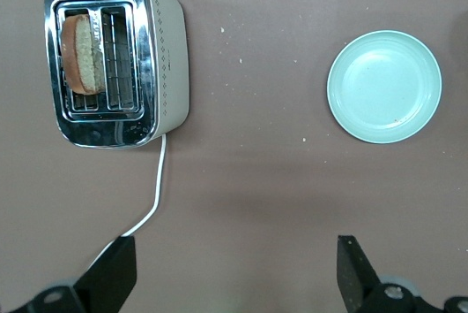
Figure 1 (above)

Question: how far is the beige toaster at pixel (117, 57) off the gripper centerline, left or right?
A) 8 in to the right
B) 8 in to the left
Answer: B

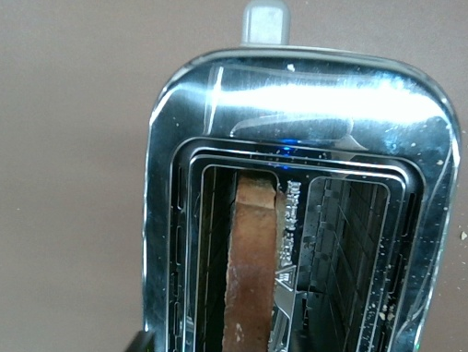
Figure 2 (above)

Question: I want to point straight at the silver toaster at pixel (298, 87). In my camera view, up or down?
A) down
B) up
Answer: B

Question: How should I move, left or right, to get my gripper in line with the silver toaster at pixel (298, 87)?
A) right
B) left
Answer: A

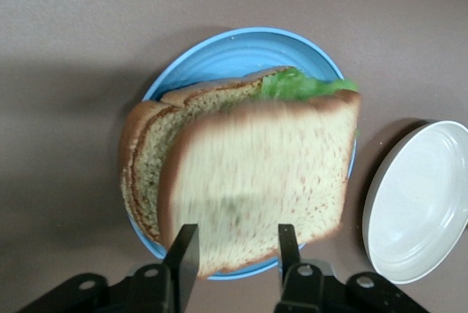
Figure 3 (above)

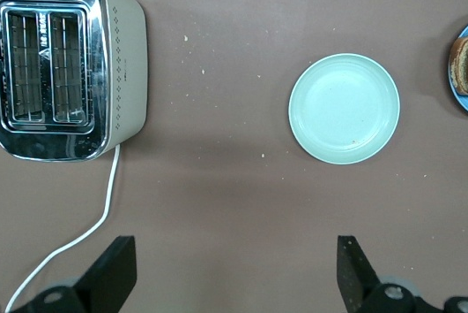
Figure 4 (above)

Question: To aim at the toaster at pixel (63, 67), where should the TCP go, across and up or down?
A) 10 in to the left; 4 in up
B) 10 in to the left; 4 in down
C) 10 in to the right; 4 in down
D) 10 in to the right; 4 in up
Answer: A

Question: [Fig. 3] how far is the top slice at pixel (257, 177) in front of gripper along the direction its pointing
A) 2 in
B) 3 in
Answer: A

